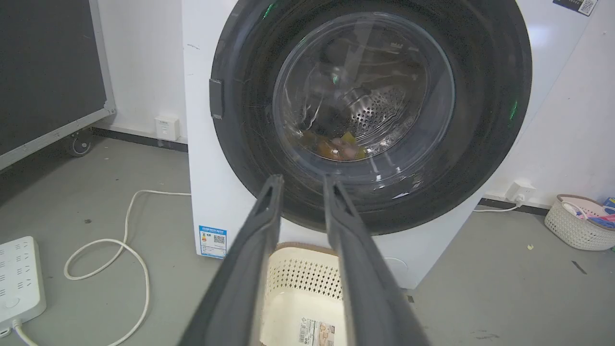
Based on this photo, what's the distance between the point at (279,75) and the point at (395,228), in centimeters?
roughly 36.4 centimeters
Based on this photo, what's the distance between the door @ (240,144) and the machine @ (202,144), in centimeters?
roughly 9.4 centimeters
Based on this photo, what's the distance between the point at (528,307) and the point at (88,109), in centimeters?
roughly 170.0 centimeters
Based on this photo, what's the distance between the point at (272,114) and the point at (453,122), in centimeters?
roughly 31.5 centimeters
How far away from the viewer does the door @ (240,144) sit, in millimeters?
roughly 421 millimeters
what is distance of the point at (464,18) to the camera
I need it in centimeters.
roughly 29.8 centimeters
